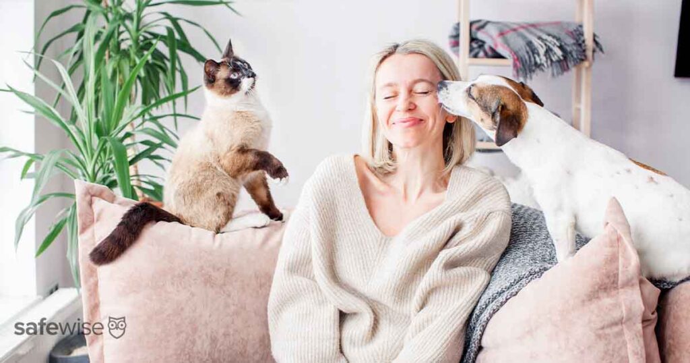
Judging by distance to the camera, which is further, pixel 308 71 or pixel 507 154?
pixel 308 71

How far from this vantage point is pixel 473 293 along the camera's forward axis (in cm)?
131

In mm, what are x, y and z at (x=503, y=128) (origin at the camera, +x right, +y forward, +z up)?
(335, 1268, 112)

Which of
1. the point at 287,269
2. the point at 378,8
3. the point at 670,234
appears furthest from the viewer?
the point at 378,8

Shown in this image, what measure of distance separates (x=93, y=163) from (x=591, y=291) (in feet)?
4.39

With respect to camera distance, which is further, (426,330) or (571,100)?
(571,100)

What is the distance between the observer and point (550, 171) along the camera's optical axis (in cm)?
127

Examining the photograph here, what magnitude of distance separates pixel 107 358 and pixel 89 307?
0.43ft

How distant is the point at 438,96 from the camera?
4.53 ft

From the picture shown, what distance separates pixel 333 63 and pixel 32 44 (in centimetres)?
110

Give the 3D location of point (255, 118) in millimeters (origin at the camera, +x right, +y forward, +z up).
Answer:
(-221, 1478, 156)

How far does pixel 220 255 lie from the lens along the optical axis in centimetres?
144

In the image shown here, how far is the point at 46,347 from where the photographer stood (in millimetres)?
1954

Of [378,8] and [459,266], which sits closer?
[459,266]

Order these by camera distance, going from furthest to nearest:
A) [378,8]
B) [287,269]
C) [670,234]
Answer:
[378,8]
[287,269]
[670,234]

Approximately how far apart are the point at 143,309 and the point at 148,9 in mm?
1418

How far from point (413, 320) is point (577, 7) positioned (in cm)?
168

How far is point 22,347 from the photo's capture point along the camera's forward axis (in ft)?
5.87

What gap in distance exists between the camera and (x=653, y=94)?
2.61 meters

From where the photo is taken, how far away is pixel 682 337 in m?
1.12

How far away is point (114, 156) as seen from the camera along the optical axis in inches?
61.3

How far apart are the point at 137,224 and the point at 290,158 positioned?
3.68 feet

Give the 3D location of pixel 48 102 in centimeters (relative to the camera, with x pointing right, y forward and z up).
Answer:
(-108, 218, 29)
